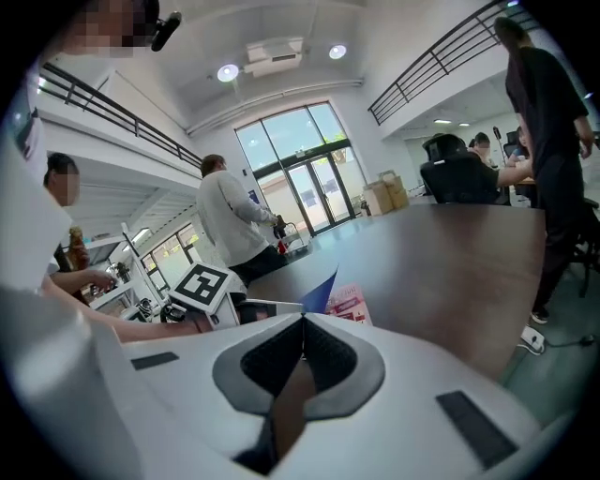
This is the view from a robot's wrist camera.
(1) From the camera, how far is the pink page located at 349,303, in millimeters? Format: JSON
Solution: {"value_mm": 357}
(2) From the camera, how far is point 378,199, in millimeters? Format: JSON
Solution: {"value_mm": 3687}
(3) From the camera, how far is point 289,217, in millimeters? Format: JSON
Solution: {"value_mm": 4420}
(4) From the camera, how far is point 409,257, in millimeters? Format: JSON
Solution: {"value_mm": 411}
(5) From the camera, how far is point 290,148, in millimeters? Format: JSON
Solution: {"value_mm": 4038}
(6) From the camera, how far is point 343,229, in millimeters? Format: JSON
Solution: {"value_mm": 4006}
